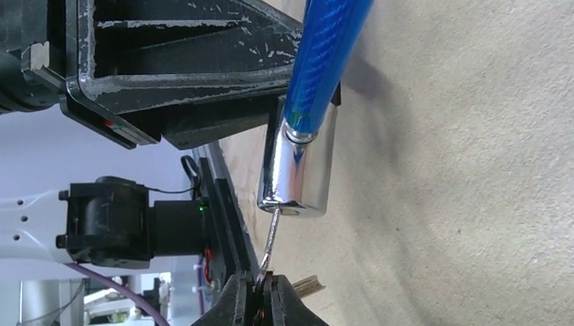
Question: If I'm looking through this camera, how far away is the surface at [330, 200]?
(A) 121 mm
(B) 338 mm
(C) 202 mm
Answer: C

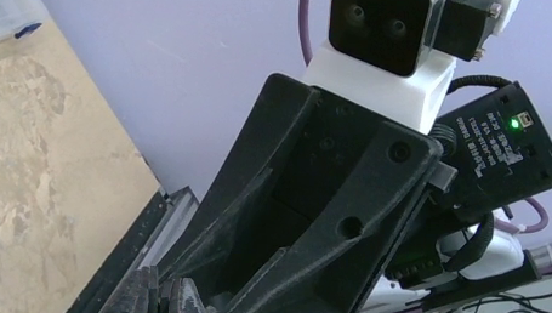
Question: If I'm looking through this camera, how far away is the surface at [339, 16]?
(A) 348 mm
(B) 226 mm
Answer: B

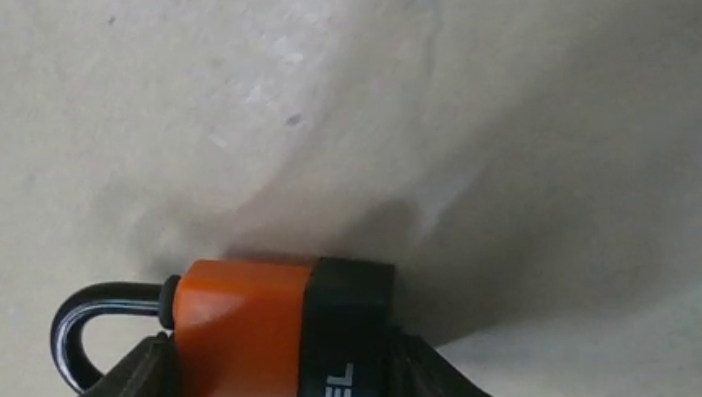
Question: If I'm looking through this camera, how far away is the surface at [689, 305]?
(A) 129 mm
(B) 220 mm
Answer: A

